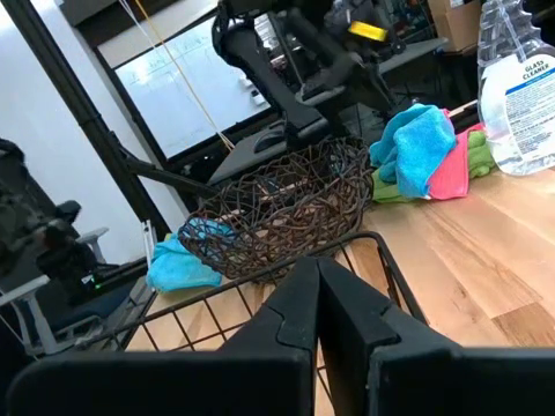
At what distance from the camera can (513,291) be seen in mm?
315

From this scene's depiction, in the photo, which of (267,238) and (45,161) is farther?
(45,161)

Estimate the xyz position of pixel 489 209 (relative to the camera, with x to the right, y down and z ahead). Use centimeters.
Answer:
(25.4, 0.2, 44.2)

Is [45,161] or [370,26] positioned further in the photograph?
[45,161]

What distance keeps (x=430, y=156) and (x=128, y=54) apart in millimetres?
3242

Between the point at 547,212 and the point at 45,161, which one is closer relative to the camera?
the point at 547,212

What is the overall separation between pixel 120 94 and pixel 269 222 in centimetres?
327.3

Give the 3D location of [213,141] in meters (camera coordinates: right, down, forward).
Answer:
(-0.587, -0.611, 3.476)

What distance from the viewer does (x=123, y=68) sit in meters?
3.205

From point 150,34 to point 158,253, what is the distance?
117.87 inches

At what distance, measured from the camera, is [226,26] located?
2.389 feet

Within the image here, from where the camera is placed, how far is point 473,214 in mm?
447

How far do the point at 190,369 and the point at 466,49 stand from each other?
8.810 ft

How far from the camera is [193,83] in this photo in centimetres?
330.3

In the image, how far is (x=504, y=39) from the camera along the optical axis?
16.71 inches

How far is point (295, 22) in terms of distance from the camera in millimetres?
537

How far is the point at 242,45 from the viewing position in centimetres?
73.7
